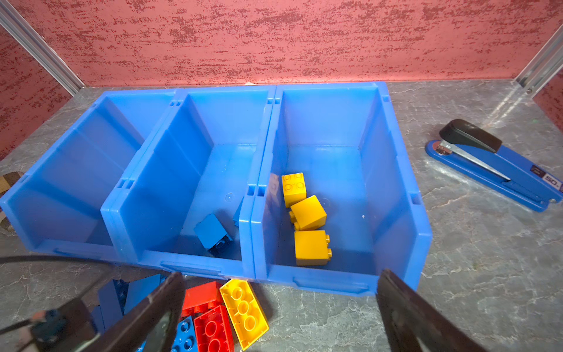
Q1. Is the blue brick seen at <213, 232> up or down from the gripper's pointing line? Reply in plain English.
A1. In the gripper's frame, the vertical direction toward the blue brick seen at <213, 232> is down.

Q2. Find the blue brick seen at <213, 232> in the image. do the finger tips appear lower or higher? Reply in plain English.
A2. The finger tips are lower in the image.

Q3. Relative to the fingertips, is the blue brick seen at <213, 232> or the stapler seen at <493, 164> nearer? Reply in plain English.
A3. Checking the blue brick seen at <213, 232> against the stapler seen at <493, 164>, the one nearer my gripper is the blue brick.

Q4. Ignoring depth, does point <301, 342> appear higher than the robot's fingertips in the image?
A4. No.

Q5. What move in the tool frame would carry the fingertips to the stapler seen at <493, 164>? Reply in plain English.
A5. In the tool frame, the offset from the fingertips to the stapler seen at <493, 164> is 0.297 m right, 0.024 m down and 0.188 m forward.

